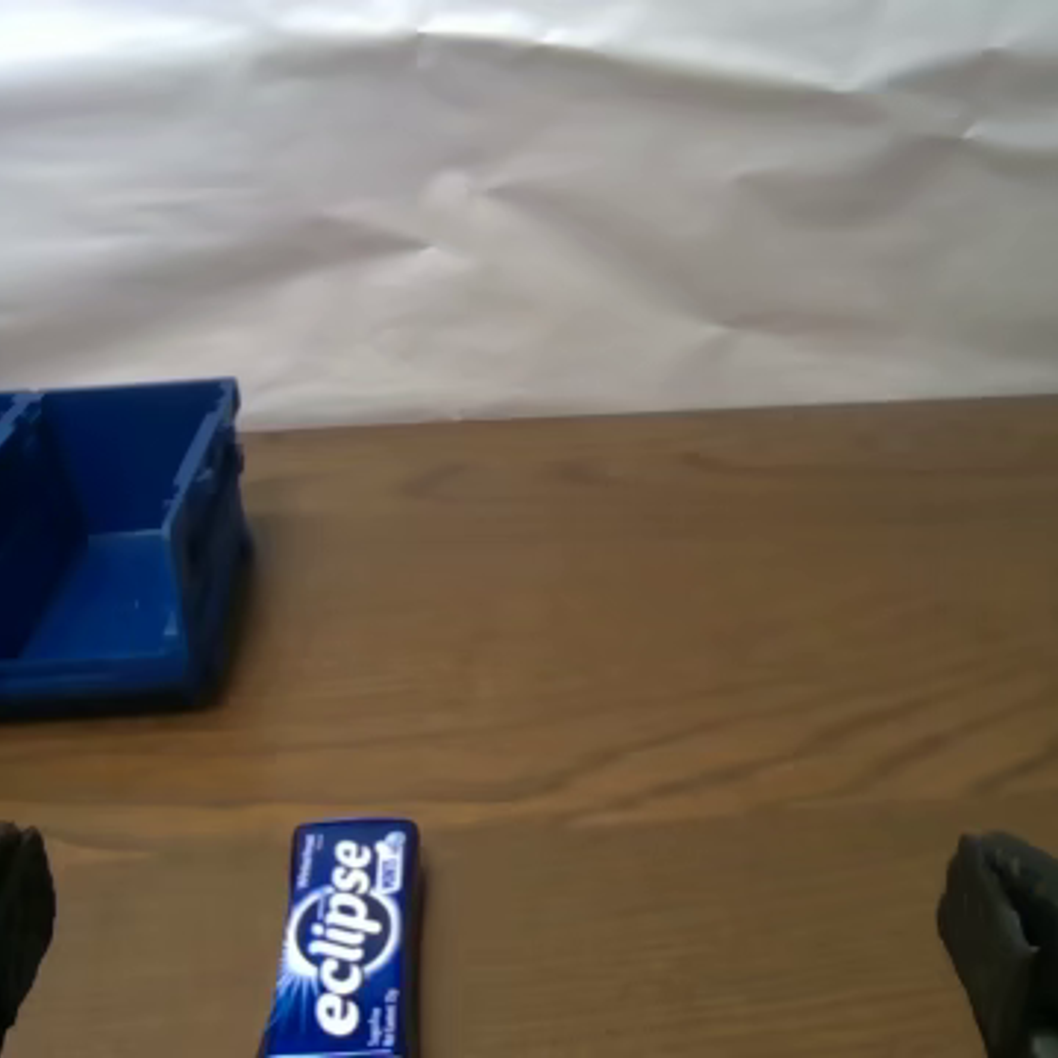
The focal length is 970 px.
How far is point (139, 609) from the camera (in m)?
0.436
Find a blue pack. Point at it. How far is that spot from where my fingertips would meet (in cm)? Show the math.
Where the fingertips would meet: pixel (508, 834), depth ≈ 9.9 cm
Blue pack: pixel (345, 1012), depth ≈ 24.0 cm
Ahead = object depth − fingertip depth = 24.0 − 9.9 = 14.1 cm
Right of the fingertips ≈ -4.0 cm
Down from the fingertips ≈ 8.8 cm
Distance = √(ahead² + right² + down²) = √(14.1² + (-4.0)² + 8.8²) = 17.1 cm
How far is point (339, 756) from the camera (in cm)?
35.9
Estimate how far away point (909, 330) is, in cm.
62.2
